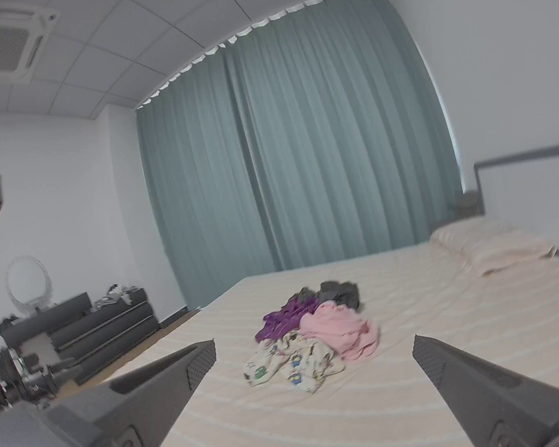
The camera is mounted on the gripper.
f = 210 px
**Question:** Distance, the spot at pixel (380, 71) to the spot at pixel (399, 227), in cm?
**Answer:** 132.5 centimetres

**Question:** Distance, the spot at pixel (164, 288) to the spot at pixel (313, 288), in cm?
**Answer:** 217.6 centimetres

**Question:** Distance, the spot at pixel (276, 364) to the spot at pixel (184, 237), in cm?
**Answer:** 221.0 centimetres

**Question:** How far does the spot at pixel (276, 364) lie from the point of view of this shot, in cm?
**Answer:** 57.0 centimetres

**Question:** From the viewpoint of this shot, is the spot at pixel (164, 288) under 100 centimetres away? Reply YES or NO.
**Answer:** NO

